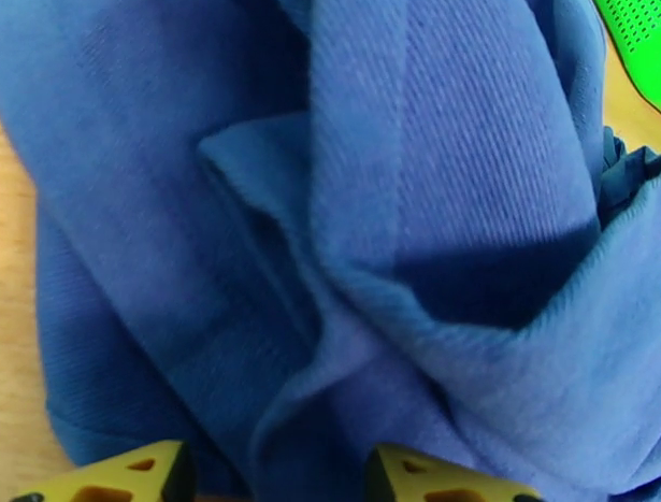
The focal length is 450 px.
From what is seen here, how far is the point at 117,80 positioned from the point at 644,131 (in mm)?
363

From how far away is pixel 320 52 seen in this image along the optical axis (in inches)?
2.48

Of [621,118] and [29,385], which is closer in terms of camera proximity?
[29,385]

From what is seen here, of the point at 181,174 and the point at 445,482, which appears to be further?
the point at 181,174

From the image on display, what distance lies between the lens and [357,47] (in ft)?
0.209

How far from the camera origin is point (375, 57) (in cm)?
6.5

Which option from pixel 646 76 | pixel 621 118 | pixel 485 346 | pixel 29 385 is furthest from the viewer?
pixel 646 76

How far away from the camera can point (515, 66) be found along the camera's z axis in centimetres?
6.8

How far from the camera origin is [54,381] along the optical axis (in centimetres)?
8.9

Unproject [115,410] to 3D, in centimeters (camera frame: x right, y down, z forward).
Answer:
(-4.9, 3.8, 9.2)

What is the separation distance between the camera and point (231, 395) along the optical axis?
96mm

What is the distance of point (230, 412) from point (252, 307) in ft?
0.080

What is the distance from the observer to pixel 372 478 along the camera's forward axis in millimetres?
74

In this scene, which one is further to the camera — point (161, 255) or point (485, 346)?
point (161, 255)

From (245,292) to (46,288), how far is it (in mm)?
49

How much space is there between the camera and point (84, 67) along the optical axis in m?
0.091

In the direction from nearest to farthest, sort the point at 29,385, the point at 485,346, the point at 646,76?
the point at 485,346
the point at 29,385
the point at 646,76

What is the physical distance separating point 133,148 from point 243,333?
4.9cm

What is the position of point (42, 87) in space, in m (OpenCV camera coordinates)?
(-0.072, -0.041, 0.090)

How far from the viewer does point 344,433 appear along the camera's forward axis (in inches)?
3.60

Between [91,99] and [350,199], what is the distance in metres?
0.070

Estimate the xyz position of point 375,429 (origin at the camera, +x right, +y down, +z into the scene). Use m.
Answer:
(0.010, 0.038, 0.092)

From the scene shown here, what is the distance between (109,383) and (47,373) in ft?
0.054
